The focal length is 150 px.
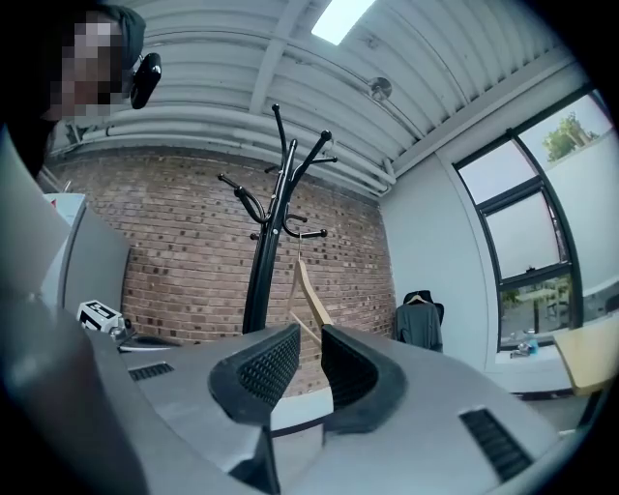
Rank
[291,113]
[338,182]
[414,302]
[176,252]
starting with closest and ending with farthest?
[176,252], [291,113], [414,302], [338,182]

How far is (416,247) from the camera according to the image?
154.2 cm

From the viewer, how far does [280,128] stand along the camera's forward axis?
36.8cm

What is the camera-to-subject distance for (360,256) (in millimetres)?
1583

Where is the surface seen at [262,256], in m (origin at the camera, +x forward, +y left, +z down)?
(0.312, 0.105, 0.021)

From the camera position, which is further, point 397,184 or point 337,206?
point 397,184

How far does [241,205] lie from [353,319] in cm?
147.4

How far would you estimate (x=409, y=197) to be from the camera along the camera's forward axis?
65.57 inches

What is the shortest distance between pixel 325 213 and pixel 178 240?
1.34 metres

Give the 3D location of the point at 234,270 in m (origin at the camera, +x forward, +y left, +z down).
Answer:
(0.986, 0.548, 0.166)

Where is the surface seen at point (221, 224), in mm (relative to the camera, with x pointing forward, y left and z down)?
(1022, 688, -174)

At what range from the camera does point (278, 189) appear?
1.201 ft

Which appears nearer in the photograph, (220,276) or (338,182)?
(220,276)

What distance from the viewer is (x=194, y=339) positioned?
72.9 centimetres

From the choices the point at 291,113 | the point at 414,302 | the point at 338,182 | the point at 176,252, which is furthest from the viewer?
the point at 338,182

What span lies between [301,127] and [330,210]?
1.01 m

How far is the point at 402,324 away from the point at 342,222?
1.32 metres

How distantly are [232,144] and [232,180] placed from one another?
0.36 metres

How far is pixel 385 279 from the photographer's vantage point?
1.68m

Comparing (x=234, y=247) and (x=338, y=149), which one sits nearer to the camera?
(x=234, y=247)

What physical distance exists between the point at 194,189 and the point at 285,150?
107.7cm

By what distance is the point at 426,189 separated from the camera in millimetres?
1455

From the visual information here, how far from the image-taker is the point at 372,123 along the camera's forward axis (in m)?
1.29
